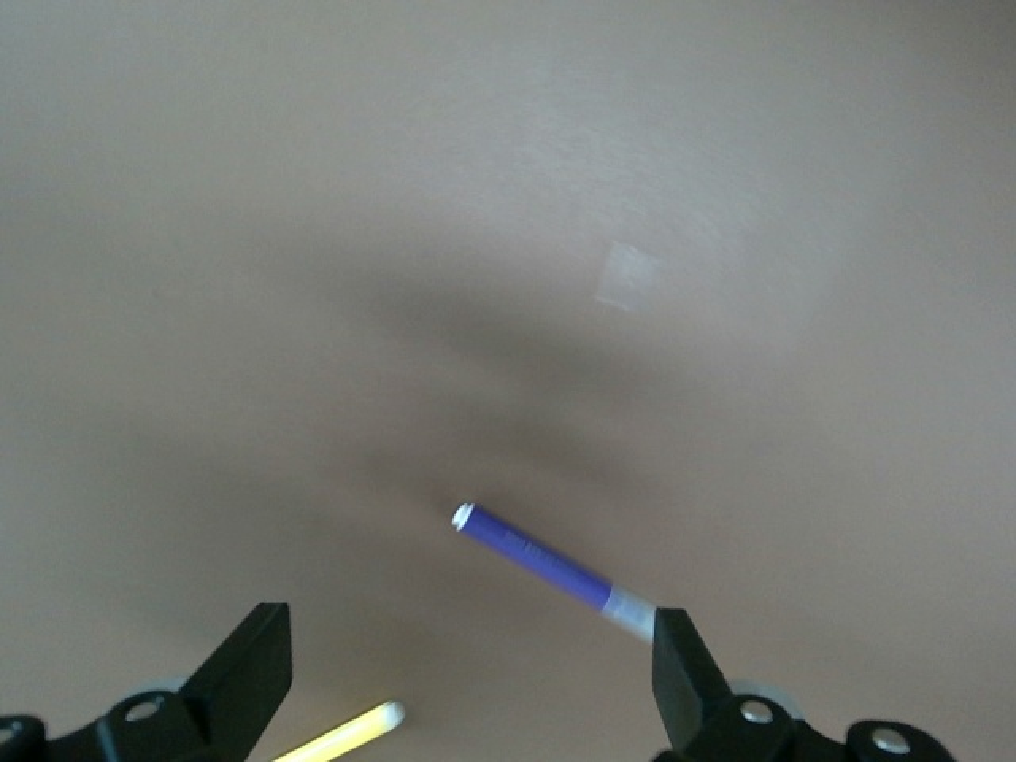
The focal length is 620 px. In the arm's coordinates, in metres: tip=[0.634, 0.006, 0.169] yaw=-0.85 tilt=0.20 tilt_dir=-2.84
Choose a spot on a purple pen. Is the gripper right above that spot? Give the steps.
Purple pen: pixel (619, 604)
Where the gripper would land: (520, 416)
Gap right in the image: about 0.056 m
Gap up in the image: about -0.112 m
Image right, in the arm's axes = (cos(yaw), sin(yaw)) = (cos(-0.85), sin(-0.85)) = (0.660, -0.751)
Image up, in the arm's axes = (-sin(yaw), cos(yaw)) = (0.751, 0.660)
Move = gap right * image right + gap up * image up = 0.056 * (0.660, -0.751) + (-0.112) * (0.751, 0.660) = (-0.047, -0.116) m
New position = tip + move = (0.634, 0.006) + (-0.047, -0.116) = (0.587, -0.110) m
Length of the move = sqrt((-0.047)^2 + (-0.116)^2) = 0.125 m
Lined up (within 0.02 m)? 0.125 >= 0.02, so no
